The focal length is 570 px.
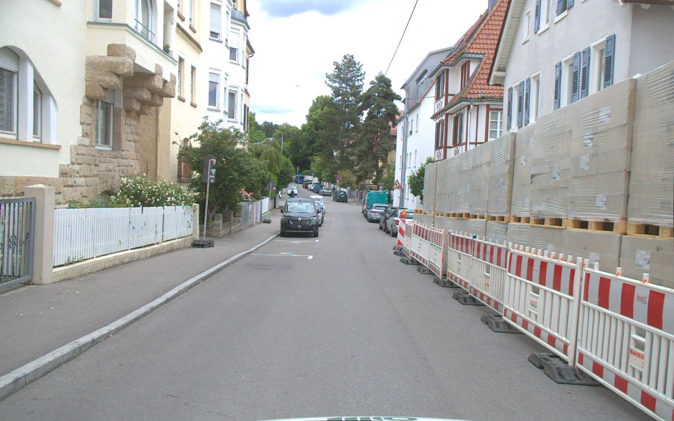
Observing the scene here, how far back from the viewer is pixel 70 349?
5.61 metres

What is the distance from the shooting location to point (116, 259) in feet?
38.2

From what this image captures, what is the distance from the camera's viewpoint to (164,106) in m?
22.0

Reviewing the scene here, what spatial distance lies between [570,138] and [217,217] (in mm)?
17514

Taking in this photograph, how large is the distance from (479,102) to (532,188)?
22.8 meters

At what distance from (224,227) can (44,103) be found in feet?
35.0

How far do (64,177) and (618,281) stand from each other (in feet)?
41.1

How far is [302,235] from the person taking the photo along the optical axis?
91.3 feet

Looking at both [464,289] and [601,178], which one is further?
[464,289]

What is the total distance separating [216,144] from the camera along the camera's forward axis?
867 inches

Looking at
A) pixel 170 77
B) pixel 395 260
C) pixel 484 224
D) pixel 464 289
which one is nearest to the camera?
pixel 484 224

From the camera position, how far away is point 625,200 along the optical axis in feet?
16.9

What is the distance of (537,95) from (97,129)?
14.5 metres

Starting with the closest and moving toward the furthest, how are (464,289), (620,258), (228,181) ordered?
(620,258)
(464,289)
(228,181)

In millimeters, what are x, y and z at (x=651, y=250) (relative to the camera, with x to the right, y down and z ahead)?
(2564, 342, 4710)

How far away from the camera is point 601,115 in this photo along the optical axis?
5.67 metres

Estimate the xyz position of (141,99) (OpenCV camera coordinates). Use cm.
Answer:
(-606, -309, 1708)

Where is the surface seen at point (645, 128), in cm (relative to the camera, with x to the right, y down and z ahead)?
(263, -65, 492)

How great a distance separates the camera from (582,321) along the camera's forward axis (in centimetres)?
541

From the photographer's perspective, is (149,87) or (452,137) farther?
(452,137)

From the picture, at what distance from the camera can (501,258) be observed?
26.6 feet

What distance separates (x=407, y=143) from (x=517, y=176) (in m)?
44.6
